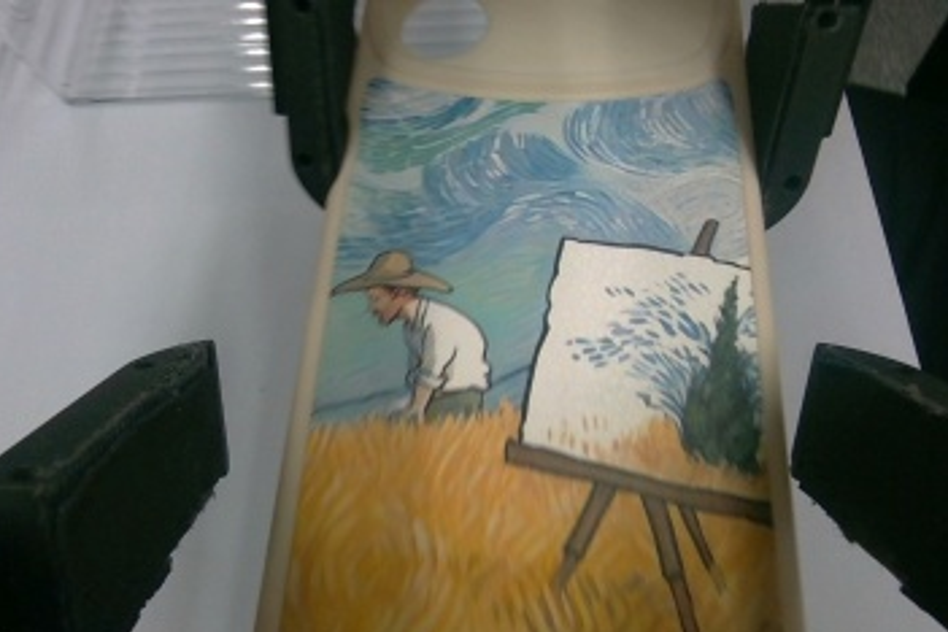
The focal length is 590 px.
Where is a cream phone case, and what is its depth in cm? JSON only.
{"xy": [533, 492], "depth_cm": 8.5}
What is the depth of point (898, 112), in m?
0.321
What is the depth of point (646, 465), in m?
0.087
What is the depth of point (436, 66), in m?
0.112
